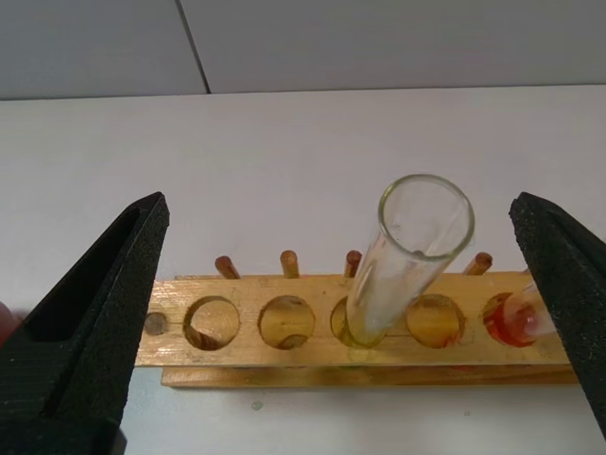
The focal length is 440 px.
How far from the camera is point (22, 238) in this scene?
12.10 inches

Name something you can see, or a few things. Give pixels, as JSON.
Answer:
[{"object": "yellow-tinted test tube", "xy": [412, 250]}]

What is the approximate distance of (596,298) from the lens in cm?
8.4

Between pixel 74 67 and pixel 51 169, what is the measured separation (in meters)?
0.079

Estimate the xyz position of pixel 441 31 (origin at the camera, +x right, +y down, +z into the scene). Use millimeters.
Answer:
(95, -133, 298)

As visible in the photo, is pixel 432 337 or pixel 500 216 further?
pixel 500 216

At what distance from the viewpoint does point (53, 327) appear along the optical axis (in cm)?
7.8

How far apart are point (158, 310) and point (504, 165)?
10.03 inches

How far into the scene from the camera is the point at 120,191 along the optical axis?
322mm

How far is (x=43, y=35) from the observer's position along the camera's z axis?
0.987 feet

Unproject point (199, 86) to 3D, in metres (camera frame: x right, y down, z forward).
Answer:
(-0.082, -0.112, 0.349)

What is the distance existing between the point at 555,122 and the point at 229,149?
24.7 cm

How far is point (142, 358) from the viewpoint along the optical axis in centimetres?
17.9

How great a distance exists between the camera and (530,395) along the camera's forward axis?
247 millimetres

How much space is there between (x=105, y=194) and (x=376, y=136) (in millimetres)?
204

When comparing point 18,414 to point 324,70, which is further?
point 324,70

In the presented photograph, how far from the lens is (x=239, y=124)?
1.126 ft

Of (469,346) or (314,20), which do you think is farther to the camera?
(314,20)
